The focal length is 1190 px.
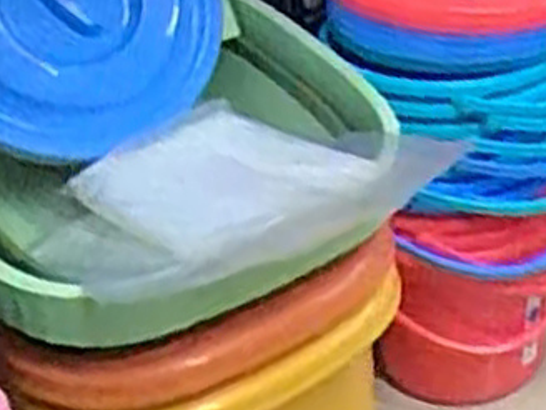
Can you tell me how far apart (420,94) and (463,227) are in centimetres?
12.6

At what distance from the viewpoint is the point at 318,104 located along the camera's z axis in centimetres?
97.6

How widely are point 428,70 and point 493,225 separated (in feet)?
0.52

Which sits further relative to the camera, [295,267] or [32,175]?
[32,175]

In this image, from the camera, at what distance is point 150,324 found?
2.462 feet

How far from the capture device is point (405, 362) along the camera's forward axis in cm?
115.8

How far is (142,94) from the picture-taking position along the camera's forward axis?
0.98 meters

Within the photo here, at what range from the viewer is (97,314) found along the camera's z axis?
29.79 inches

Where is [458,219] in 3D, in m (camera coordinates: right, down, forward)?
(0.158, 0.012, 1.008)

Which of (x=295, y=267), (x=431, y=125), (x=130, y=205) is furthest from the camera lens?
(x=431, y=125)

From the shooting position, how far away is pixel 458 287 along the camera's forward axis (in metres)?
1.03

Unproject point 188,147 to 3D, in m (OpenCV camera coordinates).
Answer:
(-0.065, -0.045, 0.945)

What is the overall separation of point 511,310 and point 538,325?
2.57 inches

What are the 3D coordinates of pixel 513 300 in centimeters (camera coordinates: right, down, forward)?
(21.3, 8.5, 104.5)

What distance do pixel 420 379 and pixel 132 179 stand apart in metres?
0.40

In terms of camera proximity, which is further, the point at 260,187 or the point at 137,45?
the point at 137,45

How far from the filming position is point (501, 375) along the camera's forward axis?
1164 millimetres

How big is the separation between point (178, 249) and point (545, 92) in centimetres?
35.1

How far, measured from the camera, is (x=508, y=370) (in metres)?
1.16

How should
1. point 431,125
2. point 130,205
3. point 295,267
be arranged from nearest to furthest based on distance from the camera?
point 295,267 → point 130,205 → point 431,125

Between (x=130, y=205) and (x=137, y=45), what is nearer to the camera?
(x=130, y=205)

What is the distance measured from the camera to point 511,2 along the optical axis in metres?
0.98

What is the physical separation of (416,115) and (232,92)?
18.0cm
